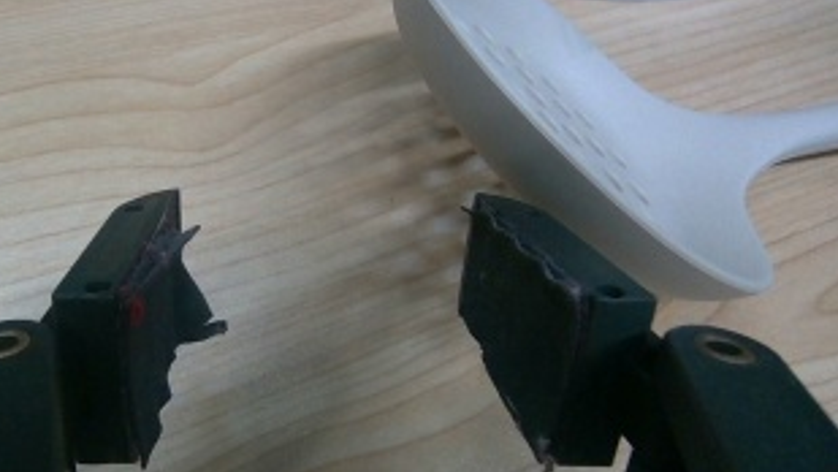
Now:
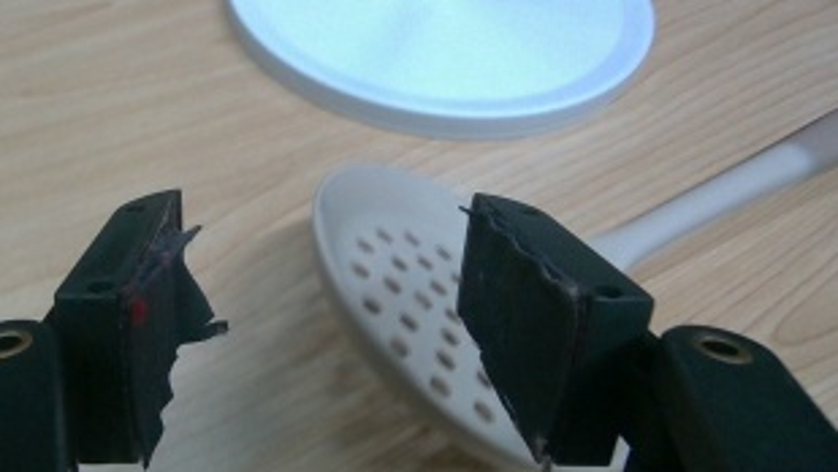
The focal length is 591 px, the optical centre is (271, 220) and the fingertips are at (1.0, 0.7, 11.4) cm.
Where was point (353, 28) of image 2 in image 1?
out of view
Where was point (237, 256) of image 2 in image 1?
[297, 82]
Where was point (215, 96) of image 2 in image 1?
out of view
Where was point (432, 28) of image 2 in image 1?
out of view
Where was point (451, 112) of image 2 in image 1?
out of view
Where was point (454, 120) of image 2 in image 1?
out of view
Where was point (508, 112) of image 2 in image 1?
out of view
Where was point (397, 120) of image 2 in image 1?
out of view
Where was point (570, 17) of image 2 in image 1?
out of view
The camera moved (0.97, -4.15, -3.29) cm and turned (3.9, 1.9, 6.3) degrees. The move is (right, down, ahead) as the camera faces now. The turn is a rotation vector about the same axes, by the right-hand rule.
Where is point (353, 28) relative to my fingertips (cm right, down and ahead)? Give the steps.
In image 1: out of view, so can't triangulate
Estimated depth: about 27.4 cm
Right of the camera = (x - centre x) * depth / focal length = (353 - 271) * 27.4 / 591 = 3.8 cm
Down from the camera = (y - centre y) * depth / focal length = (28 - 220) * 27.4 / 591 = -8.9 cm
From the fingertips = (right, down, depth) - fingertips = (3.8, -8.9, 27.4) - (1.0, 0.7, 11.4) = (2.8, -9.6, 16.0) cm
Is that point where the fingertips would close? no
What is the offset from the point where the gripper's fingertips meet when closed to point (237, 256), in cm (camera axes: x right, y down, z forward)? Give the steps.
In image 1: (297, 82)
Lens distortion: small
With the camera's turn undone = (297, 82) rotated by (-3.9, -1.9, -6.3) degrees = (264, 123)
Shift in y = 123 - 256 = -133 px
Pixels from centre = 123 - 220 = -97 px
Depth = (focal length * move down - pixels from centre * move ahead) / shift = (591 * (-4.15) - (-97) * (-3.29)) / (-133) = (-2452.65 - 319.13) / (-133) = -2771.78 / (-133) = 20.8 cm
Right of the camera = (x - centre x) * depth / focal length = (237 - 271) * 20.8 / 591 = -1.2 cm
Down from the camera = (y - centre y) * depth / focal length = (256 - 220) * 20.8 / 591 = 1.3 cm
From the fingertips = (right, down, depth) - fingertips = (-1.2, 1.3, 20.8) - (1.0, 0.7, 11.4) = (-2.2, 0.6, 9.4) cm
Is that point where the fingertips would close? no
